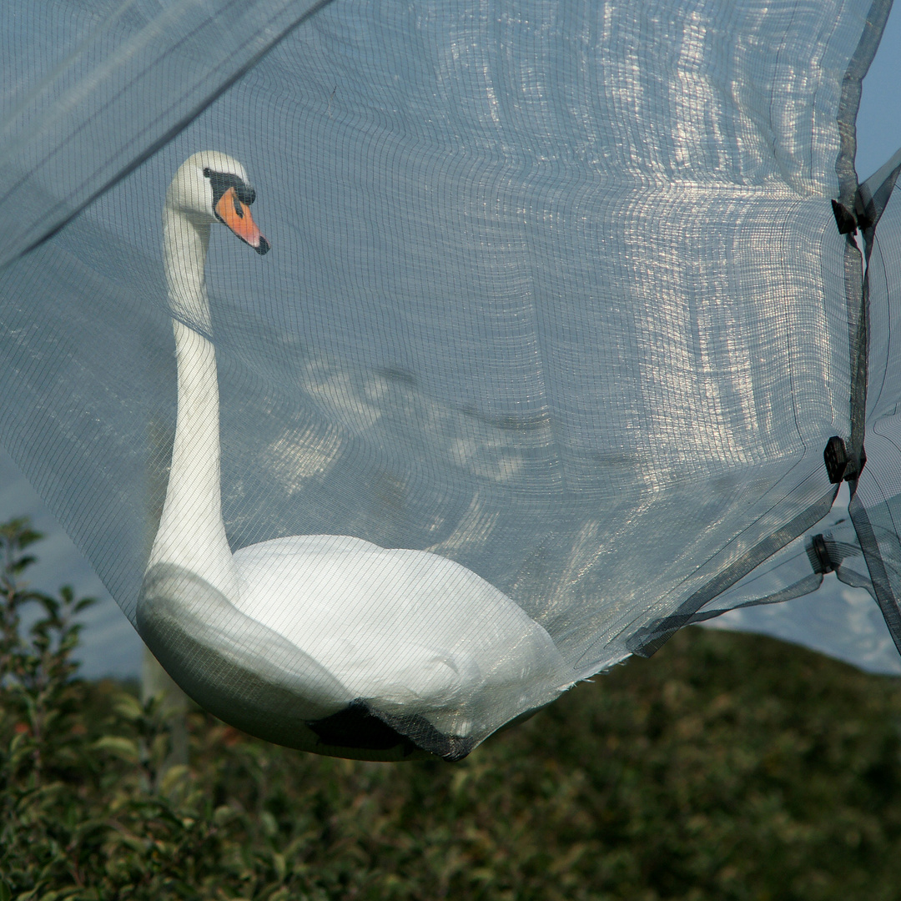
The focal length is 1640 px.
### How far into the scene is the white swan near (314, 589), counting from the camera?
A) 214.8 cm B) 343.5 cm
A

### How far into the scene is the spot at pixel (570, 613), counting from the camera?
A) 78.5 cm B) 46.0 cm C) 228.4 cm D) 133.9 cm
C

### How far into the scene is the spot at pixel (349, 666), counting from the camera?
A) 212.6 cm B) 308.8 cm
A

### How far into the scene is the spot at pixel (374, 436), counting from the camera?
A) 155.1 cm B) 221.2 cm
B

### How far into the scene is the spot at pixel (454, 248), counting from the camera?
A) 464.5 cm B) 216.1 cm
B

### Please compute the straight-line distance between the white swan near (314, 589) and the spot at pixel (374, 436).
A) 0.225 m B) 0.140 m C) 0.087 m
A

